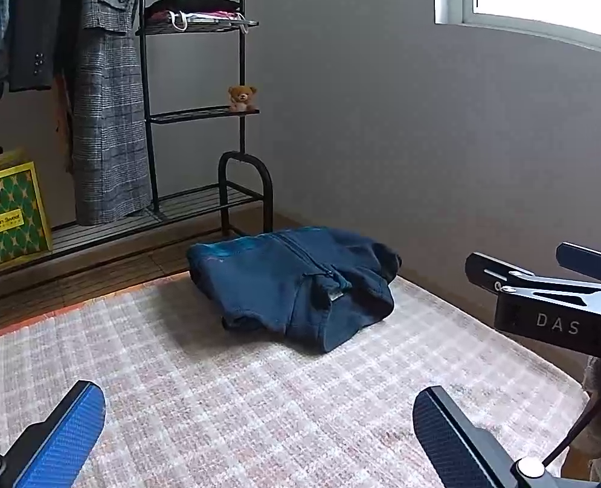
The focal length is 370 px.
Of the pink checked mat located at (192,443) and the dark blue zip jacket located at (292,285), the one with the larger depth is the dark blue zip jacket.
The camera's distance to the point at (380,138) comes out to 1335mm.
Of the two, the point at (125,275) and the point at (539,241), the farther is the point at (125,275).
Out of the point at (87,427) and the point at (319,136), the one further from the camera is the point at (319,136).
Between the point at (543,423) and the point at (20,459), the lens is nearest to the point at (20,459).
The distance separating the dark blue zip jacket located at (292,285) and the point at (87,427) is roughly 478mm.
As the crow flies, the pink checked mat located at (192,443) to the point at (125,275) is 1016mm.
